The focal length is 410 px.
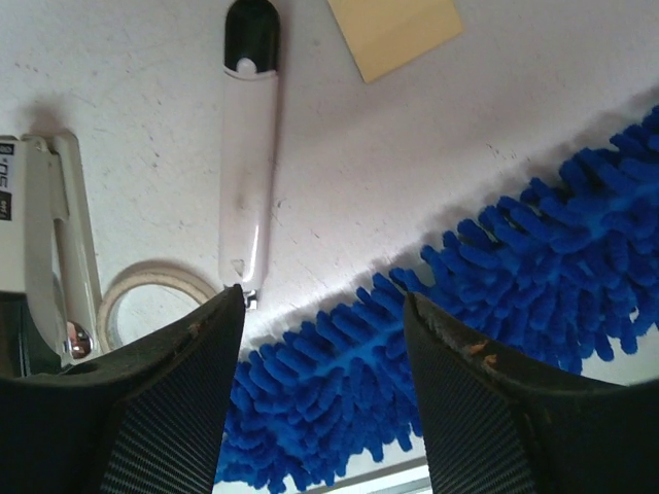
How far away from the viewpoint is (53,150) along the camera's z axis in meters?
0.23

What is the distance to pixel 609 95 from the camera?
18.9 centimetres

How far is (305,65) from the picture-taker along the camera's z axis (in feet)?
0.68

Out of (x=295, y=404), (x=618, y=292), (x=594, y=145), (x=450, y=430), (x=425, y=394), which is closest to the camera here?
(x=450, y=430)

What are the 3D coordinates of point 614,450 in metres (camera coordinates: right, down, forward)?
(0.033, 0.023, 0.047)

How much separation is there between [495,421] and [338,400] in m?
0.17

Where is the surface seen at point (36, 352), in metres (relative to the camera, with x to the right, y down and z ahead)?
(-0.161, 0.056, 0.223)

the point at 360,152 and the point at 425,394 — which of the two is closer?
the point at 425,394

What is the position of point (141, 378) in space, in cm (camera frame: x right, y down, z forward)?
(-3.2, 2.2, 6.9)

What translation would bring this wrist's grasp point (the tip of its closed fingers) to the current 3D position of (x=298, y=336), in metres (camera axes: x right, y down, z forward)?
(-0.016, 0.032, 0.090)

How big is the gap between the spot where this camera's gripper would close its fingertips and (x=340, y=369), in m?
0.09

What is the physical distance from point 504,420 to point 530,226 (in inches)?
5.47

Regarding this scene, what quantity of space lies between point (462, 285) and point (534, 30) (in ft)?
0.40

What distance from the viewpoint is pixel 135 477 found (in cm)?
7.2

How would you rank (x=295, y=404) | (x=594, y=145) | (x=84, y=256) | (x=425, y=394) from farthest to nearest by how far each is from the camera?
(x=84, y=256), (x=295, y=404), (x=594, y=145), (x=425, y=394)

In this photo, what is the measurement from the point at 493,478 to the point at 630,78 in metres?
0.20

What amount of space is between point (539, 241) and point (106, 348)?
0.27 metres

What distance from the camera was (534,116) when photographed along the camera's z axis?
19.7 cm

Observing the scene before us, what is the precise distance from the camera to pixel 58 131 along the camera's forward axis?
23.7 centimetres

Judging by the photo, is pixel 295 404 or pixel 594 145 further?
pixel 295 404

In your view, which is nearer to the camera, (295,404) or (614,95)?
(614,95)

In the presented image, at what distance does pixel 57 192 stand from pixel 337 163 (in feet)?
0.53

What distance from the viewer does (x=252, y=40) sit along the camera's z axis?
0.19 m

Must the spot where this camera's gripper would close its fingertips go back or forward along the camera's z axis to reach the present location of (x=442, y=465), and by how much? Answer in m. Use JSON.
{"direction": "back", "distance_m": 0.047}

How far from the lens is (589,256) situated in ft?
0.59

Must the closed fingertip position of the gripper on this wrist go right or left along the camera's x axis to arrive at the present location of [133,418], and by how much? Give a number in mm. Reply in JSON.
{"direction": "left", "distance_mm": 30}

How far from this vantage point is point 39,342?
0.22 meters
